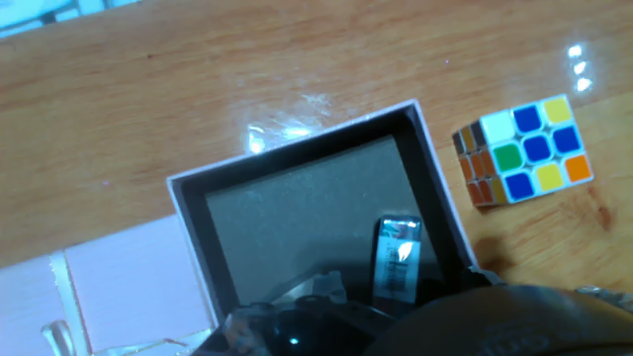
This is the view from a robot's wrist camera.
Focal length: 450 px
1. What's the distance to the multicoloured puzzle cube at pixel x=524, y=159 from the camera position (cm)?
23.7 centimeters.
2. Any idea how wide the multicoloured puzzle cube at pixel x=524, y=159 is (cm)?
4.8 centimeters.
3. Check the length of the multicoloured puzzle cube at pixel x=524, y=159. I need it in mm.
68 millimeters.
